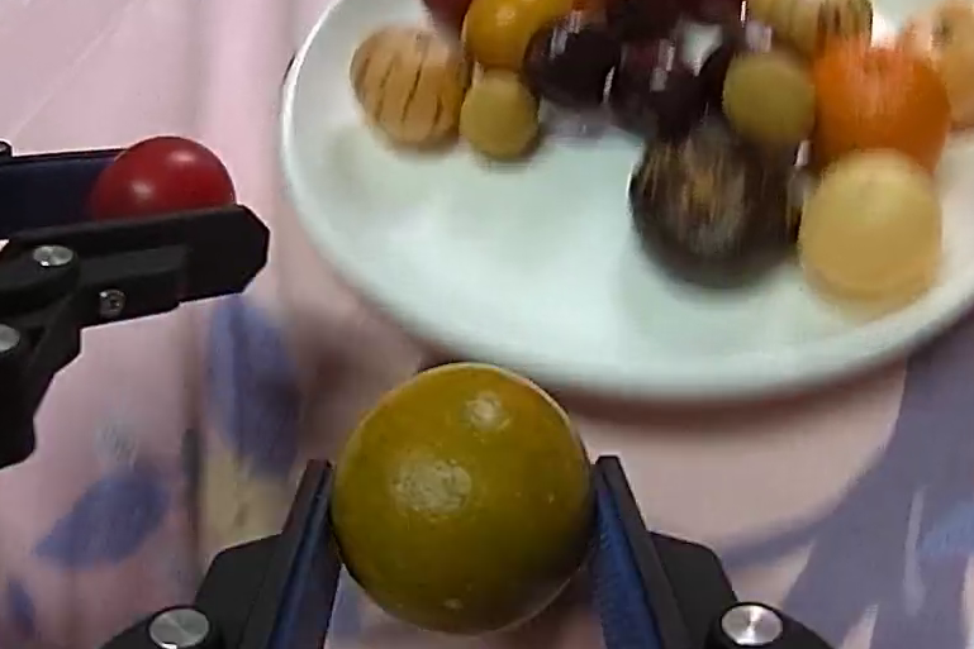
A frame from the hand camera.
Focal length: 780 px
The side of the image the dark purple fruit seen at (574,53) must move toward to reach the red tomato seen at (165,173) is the left.
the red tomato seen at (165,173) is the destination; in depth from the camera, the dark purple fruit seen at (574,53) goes closer
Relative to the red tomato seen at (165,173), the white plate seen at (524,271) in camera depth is farther.
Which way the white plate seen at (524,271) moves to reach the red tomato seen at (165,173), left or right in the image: left.
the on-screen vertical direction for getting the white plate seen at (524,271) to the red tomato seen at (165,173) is up
